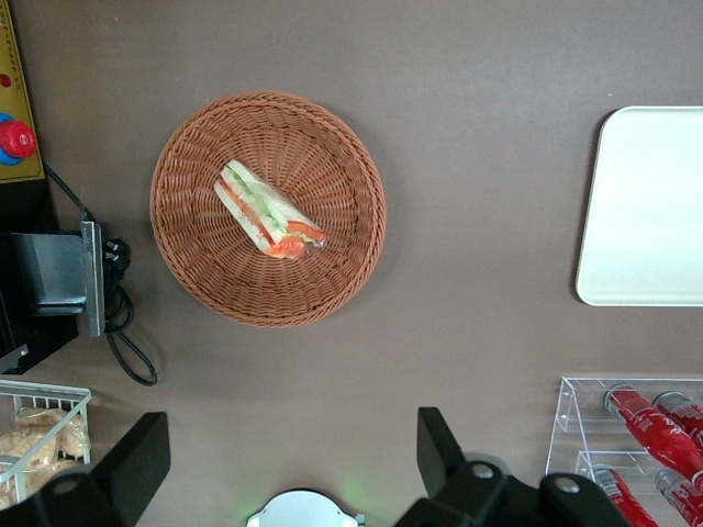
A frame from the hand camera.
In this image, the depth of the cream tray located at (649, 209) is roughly 56.4 cm.
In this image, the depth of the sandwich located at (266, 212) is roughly 47.3 cm.
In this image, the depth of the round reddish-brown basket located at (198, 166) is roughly 54.4 cm.
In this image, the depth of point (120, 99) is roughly 53.9 cm.
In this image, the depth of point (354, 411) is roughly 66.8 cm.
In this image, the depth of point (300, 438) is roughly 68.4 cm.
